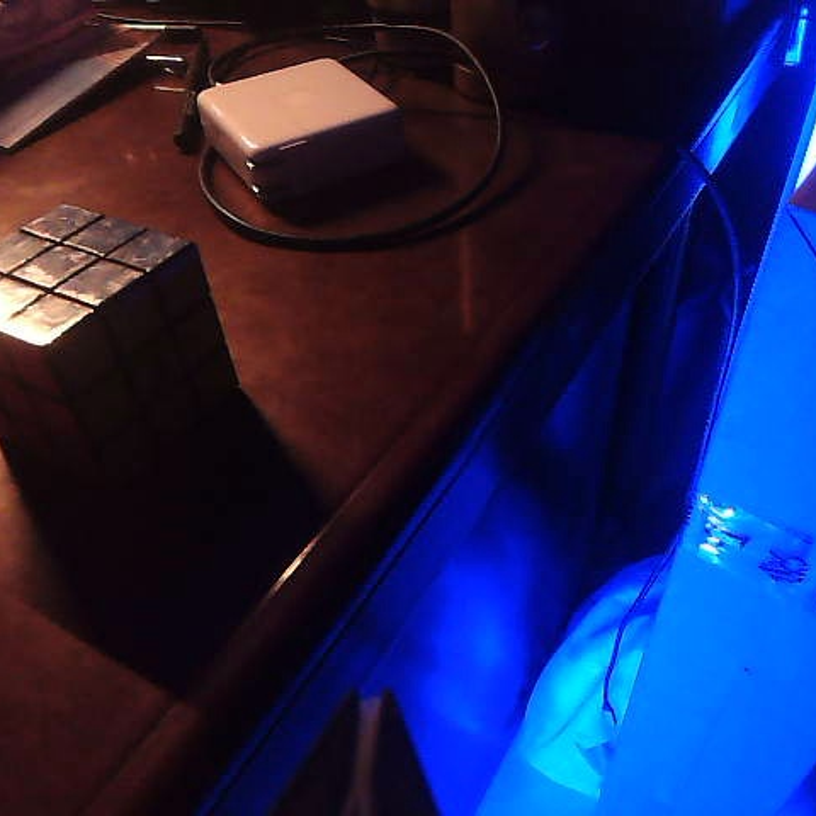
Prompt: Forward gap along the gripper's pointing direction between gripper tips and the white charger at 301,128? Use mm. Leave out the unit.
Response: 307

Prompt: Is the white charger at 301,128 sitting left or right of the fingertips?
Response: left

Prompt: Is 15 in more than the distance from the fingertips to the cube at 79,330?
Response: yes

